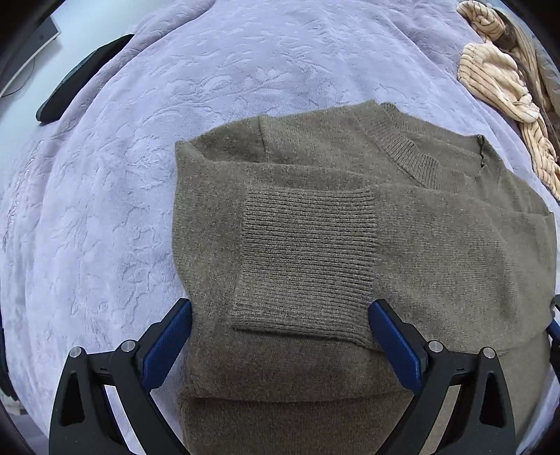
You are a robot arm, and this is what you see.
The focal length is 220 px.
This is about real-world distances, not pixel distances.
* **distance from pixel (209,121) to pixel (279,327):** 16.5 centimetres
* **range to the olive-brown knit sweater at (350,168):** 13.3 centimetres
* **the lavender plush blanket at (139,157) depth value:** 14.7 centimetres
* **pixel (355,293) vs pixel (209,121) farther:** pixel (209,121)
